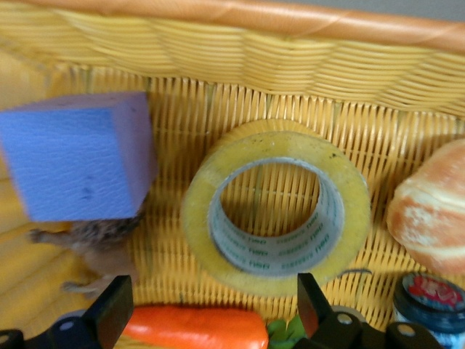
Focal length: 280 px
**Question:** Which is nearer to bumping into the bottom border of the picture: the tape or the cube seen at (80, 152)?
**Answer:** the tape

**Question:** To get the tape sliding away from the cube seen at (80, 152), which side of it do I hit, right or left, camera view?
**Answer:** left

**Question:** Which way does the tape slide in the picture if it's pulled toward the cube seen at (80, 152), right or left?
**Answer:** left

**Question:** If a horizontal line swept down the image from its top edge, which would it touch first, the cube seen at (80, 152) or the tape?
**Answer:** the cube

